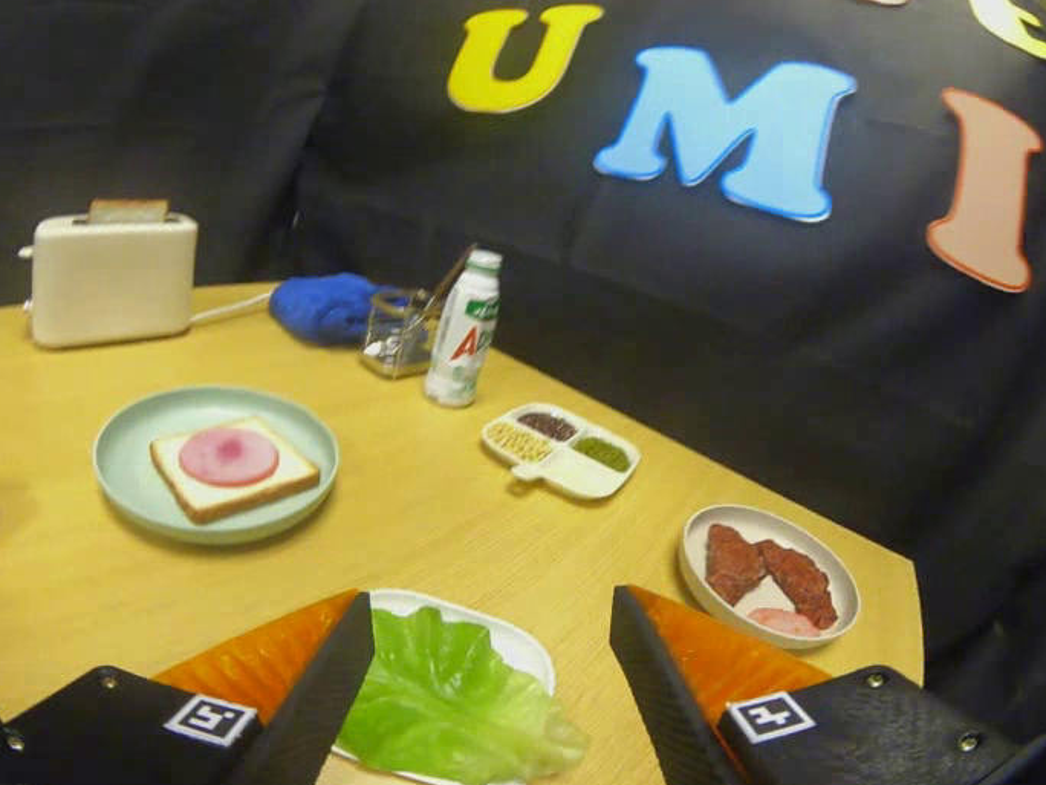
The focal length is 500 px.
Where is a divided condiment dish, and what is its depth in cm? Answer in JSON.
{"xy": [560, 449], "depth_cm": 50.3}
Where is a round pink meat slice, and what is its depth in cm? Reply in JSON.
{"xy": [228, 453], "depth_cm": 33.4}
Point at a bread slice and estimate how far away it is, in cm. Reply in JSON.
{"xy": [129, 210], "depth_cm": 47.1}
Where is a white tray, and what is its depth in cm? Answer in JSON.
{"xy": [511, 640], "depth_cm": 26.1}
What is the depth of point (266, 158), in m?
1.034
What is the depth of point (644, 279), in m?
0.662
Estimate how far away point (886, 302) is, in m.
0.474
